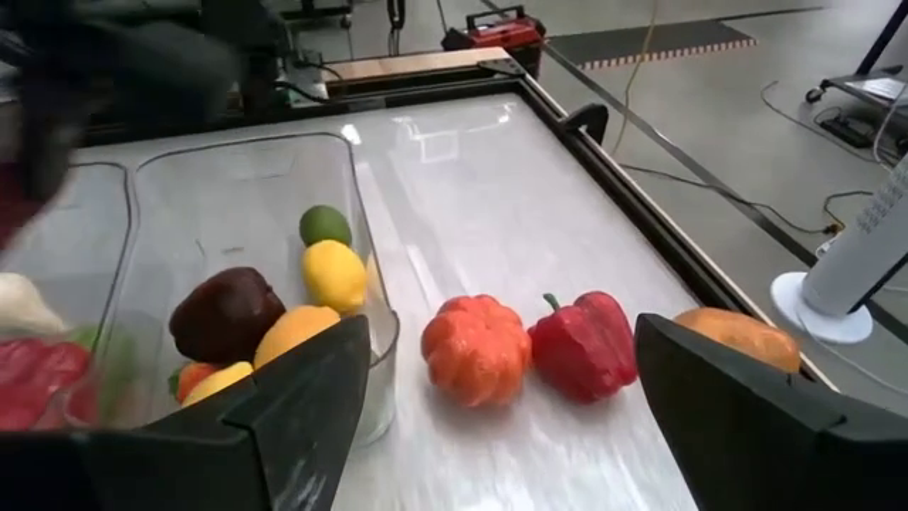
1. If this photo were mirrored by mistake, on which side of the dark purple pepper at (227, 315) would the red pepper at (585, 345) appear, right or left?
left
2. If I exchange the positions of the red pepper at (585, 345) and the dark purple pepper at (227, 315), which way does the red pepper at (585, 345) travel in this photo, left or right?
left
